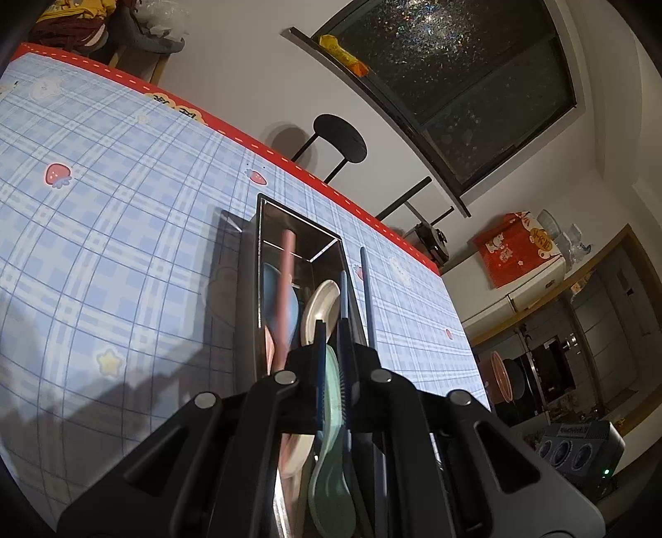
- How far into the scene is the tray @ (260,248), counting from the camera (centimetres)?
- Approx. 16.5 cm
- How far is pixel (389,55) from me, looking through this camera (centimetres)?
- Approx. 84.9 cm
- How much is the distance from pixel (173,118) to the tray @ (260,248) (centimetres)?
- Approx. 22.6 cm
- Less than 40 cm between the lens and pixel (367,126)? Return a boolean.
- False
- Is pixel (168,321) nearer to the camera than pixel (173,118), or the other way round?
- Pixel (168,321)
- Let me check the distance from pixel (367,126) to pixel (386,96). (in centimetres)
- Approx. 20.8 cm
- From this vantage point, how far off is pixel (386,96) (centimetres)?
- Approx. 101.1 cm
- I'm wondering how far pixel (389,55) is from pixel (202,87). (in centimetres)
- Approx. 82.8 cm
